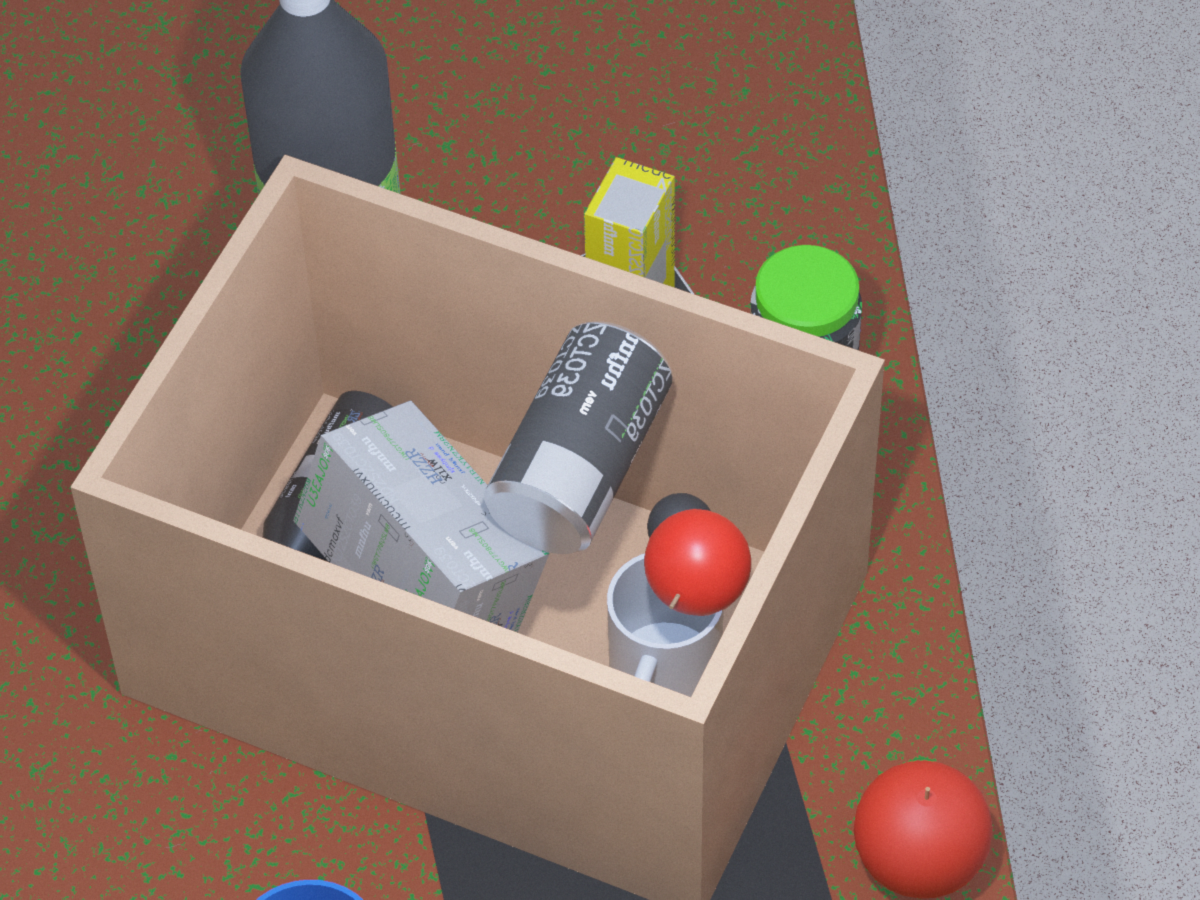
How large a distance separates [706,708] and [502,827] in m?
0.24

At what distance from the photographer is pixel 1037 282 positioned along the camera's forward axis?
11.022 feet

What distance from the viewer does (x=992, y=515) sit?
3.21 metres

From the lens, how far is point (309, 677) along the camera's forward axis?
2002 millimetres

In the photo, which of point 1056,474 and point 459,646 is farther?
point 1056,474

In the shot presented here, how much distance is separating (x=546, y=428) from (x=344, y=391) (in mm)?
306

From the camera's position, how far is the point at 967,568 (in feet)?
10.41

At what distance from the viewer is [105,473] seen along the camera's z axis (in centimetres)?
195.3

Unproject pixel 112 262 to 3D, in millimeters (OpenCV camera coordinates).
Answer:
(-321, -123, 2319)

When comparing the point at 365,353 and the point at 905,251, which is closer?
the point at 365,353

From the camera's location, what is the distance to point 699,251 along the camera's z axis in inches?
91.18

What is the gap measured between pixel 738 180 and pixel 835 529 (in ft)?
1.32

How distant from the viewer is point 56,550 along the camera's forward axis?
2188 mm

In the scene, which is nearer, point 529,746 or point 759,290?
point 529,746

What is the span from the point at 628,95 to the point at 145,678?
56.2 centimetres

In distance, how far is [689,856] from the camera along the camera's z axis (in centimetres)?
197.5

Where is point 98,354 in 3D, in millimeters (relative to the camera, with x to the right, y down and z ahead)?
(-324, -62, 2275)
